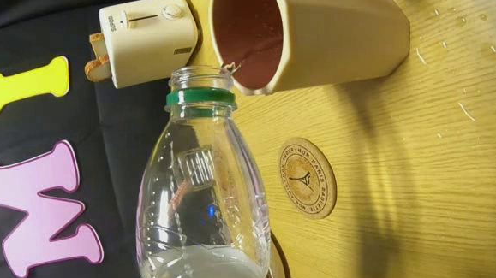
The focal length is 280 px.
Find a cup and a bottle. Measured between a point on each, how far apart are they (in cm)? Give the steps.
Cup: at (308, 30), depth ≈ 9.0 cm
Bottle: at (202, 214), depth ≈ 10.2 cm
Difference in the image plane ≈ 9.0 cm
Depth difference = 10.2 - 9.0 = 1.2 cm
Distance = √(difference in the image plane² + depth difference²) = √(9.0² + 1.2²) = 9.1 cm
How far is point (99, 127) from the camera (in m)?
0.662
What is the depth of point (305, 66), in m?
0.105
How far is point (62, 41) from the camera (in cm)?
67.9
